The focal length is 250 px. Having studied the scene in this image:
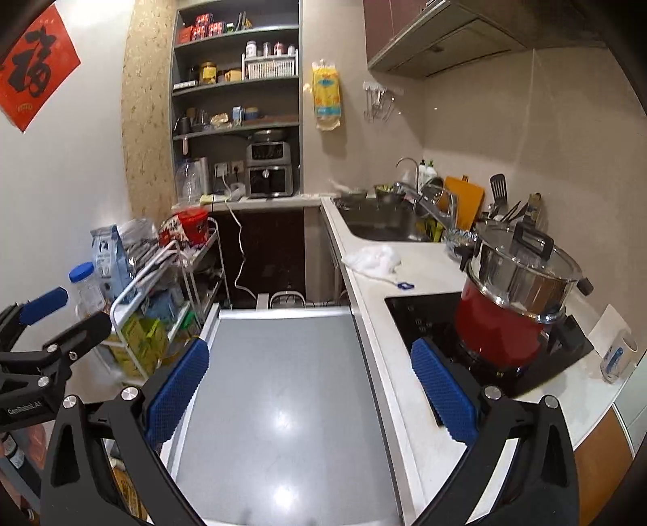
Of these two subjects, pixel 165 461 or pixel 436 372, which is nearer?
pixel 436 372

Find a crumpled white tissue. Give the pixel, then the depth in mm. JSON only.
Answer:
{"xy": [372, 259], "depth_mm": 626}

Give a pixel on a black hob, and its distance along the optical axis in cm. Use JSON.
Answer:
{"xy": [421, 320], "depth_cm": 43.3}

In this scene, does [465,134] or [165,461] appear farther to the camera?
[465,134]

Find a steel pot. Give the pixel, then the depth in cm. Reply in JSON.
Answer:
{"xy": [526, 275], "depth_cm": 24.7}

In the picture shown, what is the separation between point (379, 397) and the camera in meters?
0.326

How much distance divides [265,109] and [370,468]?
5.598 feet

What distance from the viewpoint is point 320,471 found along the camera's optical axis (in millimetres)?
299

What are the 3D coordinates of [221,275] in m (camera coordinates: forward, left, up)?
(1.456, 0.554, -0.017)

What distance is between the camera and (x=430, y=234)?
3.569 ft

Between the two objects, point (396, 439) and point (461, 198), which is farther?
point (461, 198)

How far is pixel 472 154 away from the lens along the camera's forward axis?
831 mm

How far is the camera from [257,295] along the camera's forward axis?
1.721m

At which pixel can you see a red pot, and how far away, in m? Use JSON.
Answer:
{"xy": [497, 328], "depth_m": 0.289}

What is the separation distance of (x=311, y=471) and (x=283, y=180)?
1.306m

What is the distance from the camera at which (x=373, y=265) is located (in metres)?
0.611

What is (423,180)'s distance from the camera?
1171mm

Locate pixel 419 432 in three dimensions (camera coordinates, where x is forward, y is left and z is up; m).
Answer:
(0.244, -0.135, -0.200)

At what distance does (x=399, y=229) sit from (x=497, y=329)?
1164mm

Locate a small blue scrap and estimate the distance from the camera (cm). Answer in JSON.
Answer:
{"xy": [404, 285], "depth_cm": 54.0}

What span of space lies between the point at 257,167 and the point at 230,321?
3.122ft

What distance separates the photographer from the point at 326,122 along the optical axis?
1108 millimetres
